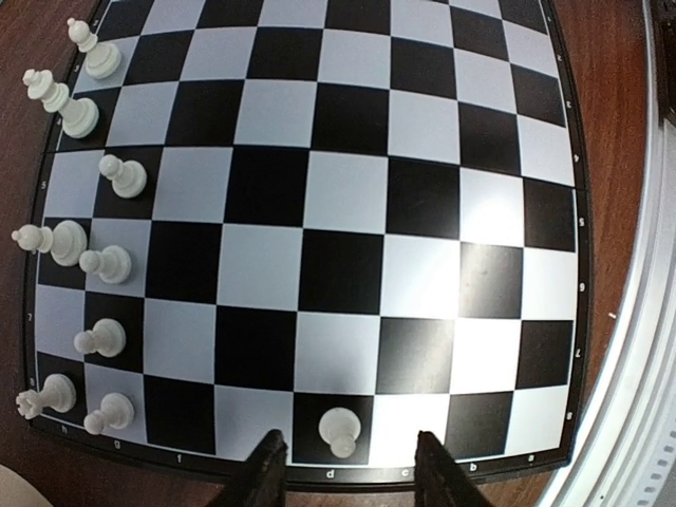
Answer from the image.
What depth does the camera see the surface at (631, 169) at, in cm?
About 17.1 cm.

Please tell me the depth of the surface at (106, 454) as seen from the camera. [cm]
About 11.9 cm.

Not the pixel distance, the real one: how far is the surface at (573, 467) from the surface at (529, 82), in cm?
About 21.4 cm.

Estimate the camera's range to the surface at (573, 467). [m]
About 0.155 m.

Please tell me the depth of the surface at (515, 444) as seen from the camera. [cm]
About 13.7 cm.

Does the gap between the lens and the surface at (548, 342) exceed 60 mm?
Yep.

